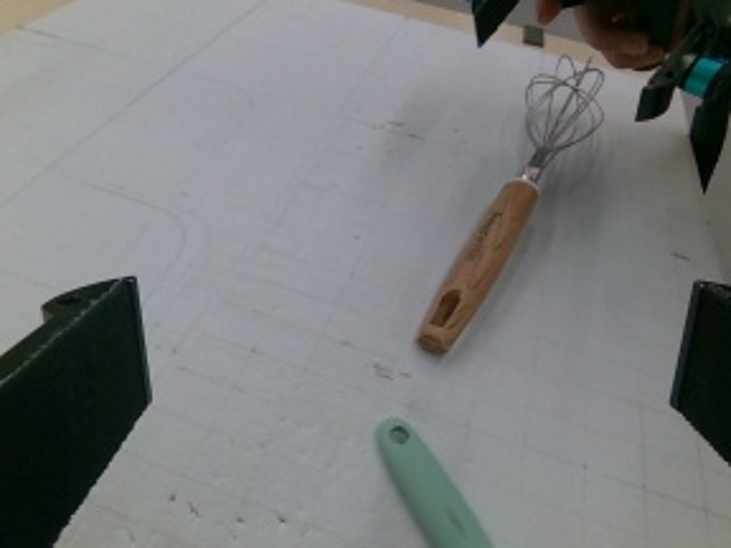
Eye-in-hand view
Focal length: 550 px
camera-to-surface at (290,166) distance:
33 centimeters
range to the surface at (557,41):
53 centimeters
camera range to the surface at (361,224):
30 centimeters
